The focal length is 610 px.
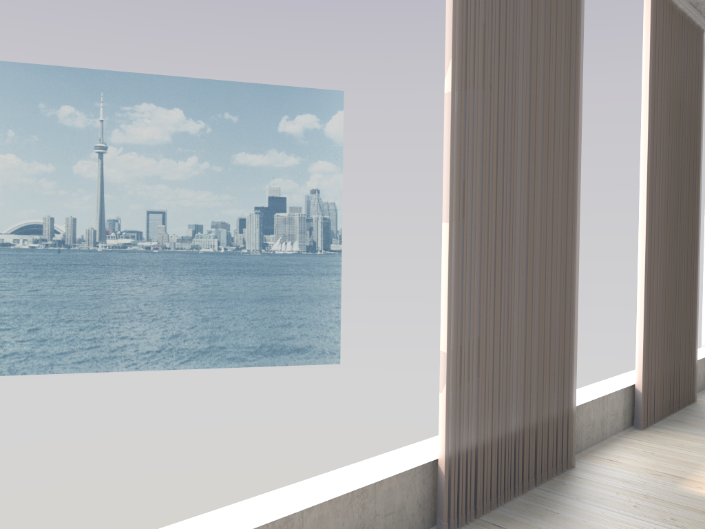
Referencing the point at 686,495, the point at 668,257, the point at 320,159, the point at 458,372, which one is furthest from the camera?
the point at 320,159

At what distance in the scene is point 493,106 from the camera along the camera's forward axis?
2.48 m

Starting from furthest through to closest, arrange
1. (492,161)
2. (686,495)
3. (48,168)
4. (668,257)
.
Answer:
(48,168) > (668,257) > (686,495) > (492,161)

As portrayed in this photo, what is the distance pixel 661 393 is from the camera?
3978mm

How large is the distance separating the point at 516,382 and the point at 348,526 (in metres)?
1.03

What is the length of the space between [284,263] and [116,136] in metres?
10.3

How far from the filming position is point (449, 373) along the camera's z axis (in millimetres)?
2290

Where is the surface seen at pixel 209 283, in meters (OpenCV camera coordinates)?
(-7.28, 0.96, 31.10)

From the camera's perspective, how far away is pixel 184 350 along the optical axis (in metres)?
30.8

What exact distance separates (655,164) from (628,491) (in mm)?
2054

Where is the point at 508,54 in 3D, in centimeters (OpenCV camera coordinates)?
(65, -88, 255)

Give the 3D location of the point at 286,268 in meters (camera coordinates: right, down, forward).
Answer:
(-3.46, 0.24, 32.13)

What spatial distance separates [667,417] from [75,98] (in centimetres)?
3085

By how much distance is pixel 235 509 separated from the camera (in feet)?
6.19

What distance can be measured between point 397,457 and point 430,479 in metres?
0.15

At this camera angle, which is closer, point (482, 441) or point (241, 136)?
point (482, 441)

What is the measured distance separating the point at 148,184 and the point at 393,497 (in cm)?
3024

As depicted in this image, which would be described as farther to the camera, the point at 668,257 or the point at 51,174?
the point at 51,174

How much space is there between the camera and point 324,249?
32.7 metres

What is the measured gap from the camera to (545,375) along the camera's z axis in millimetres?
2831

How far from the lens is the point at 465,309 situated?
2.35 metres

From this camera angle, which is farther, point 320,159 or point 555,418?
point 320,159

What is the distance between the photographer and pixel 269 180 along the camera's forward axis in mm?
31814
